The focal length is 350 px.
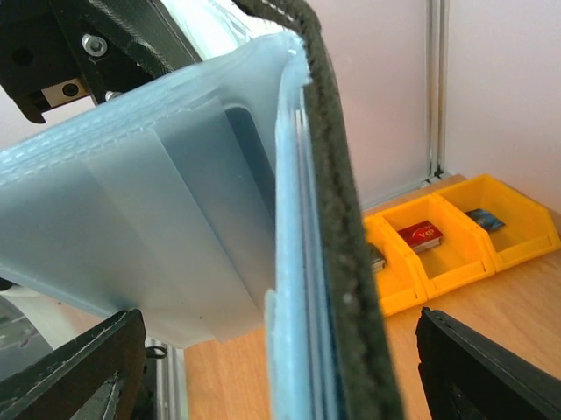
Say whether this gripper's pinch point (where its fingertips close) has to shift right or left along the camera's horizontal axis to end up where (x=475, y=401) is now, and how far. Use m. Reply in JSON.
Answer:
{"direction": "right", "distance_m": 0.039}

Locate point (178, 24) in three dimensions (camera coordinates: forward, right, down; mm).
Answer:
(92, -27, -50)

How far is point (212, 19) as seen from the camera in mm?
84

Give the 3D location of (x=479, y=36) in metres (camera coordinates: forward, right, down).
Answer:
(0.612, 0.361, -0.308)

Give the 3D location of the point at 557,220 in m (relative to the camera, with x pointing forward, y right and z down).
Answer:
(0.605, 0.496, 0.024)

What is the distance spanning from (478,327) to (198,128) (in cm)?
58.5

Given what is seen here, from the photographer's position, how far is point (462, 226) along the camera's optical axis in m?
0.582

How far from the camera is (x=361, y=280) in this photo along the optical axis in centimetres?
4.7

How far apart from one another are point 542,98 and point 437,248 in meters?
0.299

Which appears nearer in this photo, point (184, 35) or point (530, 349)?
point (184, 35)

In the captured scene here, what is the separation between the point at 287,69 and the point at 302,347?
46 mm

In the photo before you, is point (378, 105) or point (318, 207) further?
point (378, 105)

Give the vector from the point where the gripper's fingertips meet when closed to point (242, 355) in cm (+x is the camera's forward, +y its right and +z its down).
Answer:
(48.3, -6.1, 21.6)

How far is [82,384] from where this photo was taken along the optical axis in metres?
0.067

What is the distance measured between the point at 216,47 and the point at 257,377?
0.551 metres

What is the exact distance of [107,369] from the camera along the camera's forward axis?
76mm

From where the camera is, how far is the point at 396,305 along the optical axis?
0.541m

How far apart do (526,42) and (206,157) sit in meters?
0.666

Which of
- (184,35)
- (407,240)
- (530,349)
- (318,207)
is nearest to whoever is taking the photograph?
(318,207)

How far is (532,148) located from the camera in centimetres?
59.6

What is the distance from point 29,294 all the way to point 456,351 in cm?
38.7

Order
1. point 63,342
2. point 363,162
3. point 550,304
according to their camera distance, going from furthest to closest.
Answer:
point 363,162
point 550,304
point 63,342

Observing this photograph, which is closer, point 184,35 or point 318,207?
point 318,207

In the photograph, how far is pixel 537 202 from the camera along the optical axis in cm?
62.9

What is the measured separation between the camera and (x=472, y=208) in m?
0.701

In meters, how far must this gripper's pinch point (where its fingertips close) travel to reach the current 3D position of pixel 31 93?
0.124

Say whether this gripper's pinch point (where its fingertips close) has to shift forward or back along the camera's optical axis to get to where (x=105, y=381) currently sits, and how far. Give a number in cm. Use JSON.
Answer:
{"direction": "back", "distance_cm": 1.8}
